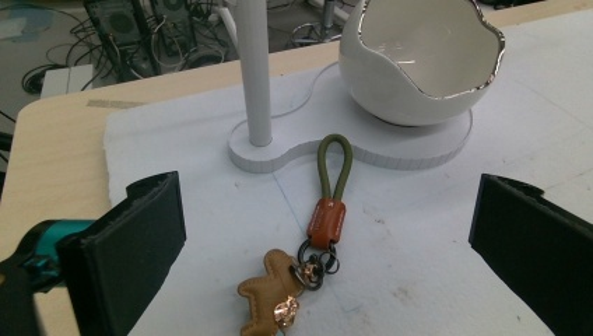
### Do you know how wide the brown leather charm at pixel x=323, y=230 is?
2.2 cm

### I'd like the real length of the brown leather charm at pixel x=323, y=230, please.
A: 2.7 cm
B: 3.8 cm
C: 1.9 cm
B

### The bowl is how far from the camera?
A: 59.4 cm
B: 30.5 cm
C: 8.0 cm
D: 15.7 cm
B

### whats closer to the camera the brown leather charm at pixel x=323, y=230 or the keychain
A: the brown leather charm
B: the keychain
B

